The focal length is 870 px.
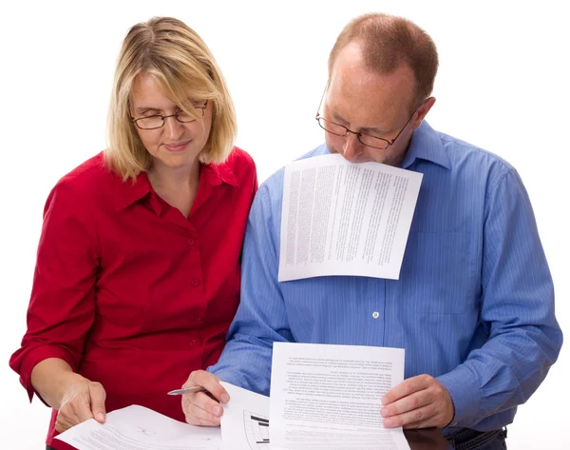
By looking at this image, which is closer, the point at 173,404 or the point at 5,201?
the point at 173,404

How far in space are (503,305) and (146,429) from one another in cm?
82

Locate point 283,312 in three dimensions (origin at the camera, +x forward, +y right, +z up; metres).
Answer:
(2.08, 0.00, -0.21)

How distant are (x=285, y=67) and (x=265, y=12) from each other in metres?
0.24

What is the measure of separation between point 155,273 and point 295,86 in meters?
1.79

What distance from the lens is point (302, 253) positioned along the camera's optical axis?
2.01 metres

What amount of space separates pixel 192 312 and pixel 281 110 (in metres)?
1.76

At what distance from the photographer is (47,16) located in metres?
3.64

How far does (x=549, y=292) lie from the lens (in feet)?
6.30

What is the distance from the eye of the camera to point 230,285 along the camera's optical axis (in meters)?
2.14

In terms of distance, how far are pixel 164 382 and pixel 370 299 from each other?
0.53 metres

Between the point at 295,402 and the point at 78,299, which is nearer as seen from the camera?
the point at 295,402

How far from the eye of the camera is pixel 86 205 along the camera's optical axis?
6.56ft

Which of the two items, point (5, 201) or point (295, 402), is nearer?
point (295, 402)

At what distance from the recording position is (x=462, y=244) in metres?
1.97

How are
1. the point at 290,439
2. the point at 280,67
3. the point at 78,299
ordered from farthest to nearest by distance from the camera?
1. the point at 280,67
2. the point at 78,299
3. the point at 290,439

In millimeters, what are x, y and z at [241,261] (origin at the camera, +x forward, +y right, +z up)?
(2186, -109, -91)

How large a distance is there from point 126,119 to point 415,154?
67 centimetres

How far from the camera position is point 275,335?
6.75ft

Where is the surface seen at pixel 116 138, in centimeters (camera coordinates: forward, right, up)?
(202, -39, 20)

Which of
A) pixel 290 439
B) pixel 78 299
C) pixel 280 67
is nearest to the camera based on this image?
pixel 290 439

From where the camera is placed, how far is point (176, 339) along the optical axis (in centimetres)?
212

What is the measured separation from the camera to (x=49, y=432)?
2092 mm
